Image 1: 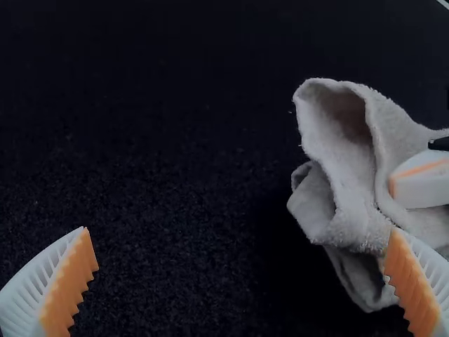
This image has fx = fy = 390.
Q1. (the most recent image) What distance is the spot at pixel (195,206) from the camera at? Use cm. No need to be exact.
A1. 19

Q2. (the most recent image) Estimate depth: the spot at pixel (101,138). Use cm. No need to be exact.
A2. 20

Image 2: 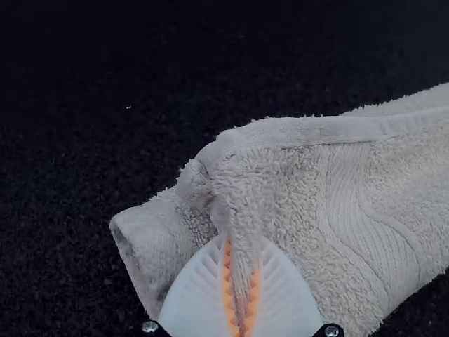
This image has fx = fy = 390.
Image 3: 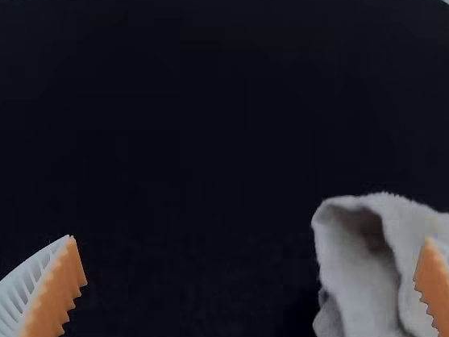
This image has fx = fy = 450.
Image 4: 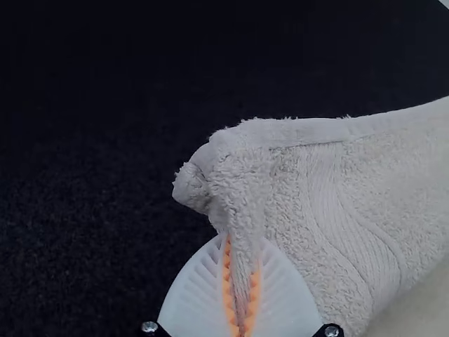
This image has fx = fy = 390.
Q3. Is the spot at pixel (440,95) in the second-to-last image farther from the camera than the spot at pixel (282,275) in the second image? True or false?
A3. True

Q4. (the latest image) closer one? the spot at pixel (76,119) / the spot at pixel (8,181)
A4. spot at pixel (8,181)

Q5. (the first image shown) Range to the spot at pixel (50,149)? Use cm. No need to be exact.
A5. 19

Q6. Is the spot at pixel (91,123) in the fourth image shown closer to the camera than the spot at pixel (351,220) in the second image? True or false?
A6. False

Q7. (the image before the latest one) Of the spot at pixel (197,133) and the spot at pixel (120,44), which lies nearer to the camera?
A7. spot at pixel (197,133)

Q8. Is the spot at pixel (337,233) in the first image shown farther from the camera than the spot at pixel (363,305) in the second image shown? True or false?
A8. True

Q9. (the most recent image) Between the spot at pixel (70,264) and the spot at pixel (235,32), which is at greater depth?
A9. spot at pixel (235,32)

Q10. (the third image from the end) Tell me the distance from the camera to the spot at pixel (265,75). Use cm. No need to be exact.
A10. 21

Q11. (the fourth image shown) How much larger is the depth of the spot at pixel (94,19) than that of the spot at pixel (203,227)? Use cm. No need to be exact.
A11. 8

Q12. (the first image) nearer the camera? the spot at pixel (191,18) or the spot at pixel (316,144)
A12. spot at pixel (316,144)

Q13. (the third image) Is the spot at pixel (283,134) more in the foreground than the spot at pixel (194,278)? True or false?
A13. False

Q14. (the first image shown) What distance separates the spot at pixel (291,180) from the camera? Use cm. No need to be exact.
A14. 22

